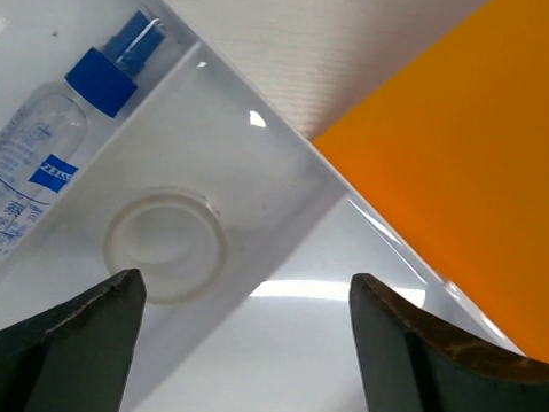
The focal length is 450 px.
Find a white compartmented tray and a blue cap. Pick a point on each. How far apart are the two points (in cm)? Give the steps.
White compartmented tray: pixel (244, 410), depth ≈ 22.9 cm
Blue cap: pixel (102, 77), depth ≈ 16.7 cm
Offset in the image plane ≈ 15.7 cm
Depth offset = 22.9 - 16.7 = 6.2 cm
Distance = √(offset in the image plane² + depth offset²) = √(15.7² + 6.2²) = 16.9 cm
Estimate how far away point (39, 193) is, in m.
0.170
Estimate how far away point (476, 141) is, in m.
0.160
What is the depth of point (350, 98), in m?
0.200
